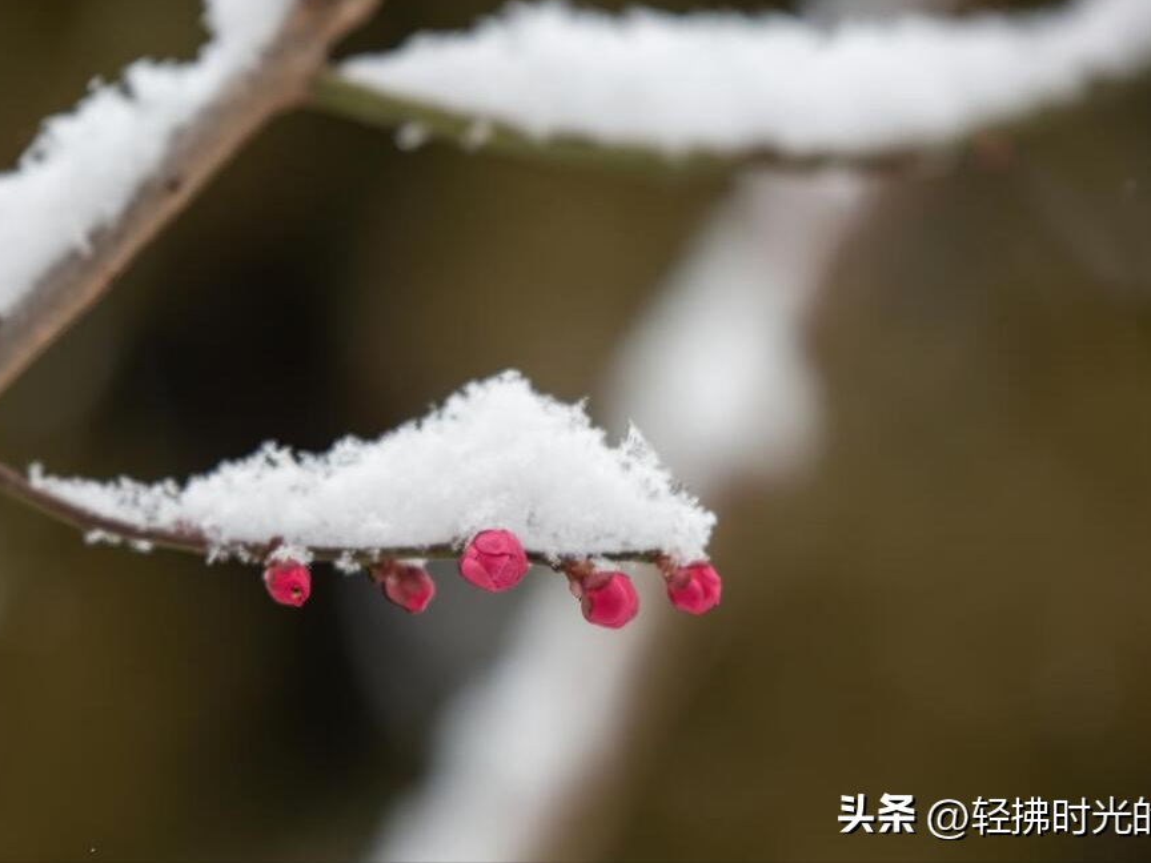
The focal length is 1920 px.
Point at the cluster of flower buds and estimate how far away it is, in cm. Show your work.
Pixel: (508, 572)
Edges: (265, 572), (718, 587)
Span in the image = √((718 − 265)² + (587 − 572)²) = 453 px
Actual span ≈ 3.9 cm
Distance from the camera = focal length × actual span ÷ span in the image = 1920 × 3.9 ÷ 453 = 16.5 cm
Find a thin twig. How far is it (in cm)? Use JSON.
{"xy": [197, 538], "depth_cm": 16.8}
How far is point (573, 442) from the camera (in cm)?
16.6
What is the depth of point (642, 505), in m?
0.162
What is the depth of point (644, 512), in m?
0.162
